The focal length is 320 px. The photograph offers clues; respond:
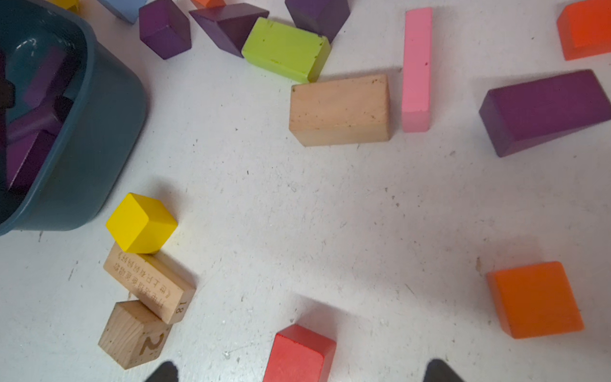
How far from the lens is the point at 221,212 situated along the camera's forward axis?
0.801 feet

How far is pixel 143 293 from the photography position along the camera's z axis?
23.4 cm

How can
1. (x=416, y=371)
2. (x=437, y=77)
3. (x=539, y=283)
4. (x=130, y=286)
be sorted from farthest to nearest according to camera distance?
(x=130, y=286) > (x=437, y=77) > (x=416, y=371) > (x=539, y=283)

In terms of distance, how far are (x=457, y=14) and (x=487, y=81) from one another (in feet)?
0.163

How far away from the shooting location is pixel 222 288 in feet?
0.759

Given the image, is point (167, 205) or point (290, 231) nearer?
point (290, 231)

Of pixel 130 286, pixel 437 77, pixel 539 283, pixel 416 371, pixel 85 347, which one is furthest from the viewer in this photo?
pixel 85 347

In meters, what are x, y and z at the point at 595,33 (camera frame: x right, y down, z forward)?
(0.157, -0.080, 0.179)

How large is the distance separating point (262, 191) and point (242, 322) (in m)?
0.087

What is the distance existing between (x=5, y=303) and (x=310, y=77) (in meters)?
0.342

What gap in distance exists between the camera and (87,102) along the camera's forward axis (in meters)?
0.226

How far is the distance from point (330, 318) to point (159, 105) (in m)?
0.222

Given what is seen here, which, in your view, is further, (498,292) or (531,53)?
(531,53)

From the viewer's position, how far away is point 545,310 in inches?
6.13

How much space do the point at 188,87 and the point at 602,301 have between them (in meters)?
0.308

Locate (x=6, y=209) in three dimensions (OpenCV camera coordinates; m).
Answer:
(-0.248, 0.015, 0.262)

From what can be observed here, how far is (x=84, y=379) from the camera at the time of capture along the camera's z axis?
253 millimetres

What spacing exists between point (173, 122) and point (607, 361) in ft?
1.037

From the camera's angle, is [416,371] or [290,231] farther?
[290,231]

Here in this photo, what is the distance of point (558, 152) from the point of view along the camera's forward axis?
0.602 feet

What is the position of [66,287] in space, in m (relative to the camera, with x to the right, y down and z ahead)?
(-0.209, 0.079, 0.278)

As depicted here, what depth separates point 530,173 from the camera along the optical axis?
185 mm

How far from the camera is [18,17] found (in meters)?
0.332
